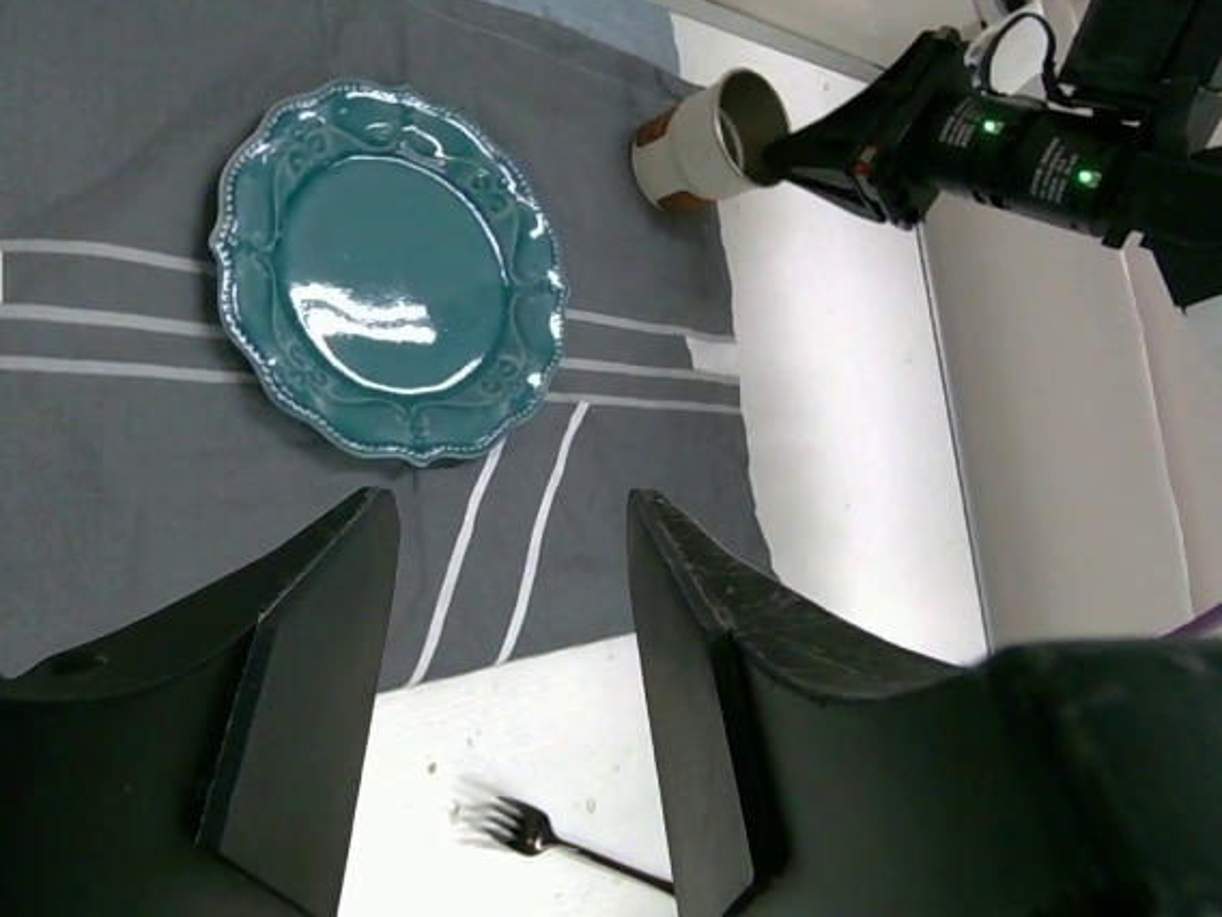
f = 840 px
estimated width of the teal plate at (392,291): 19.9 cm
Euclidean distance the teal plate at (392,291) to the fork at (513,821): 29.1 cm
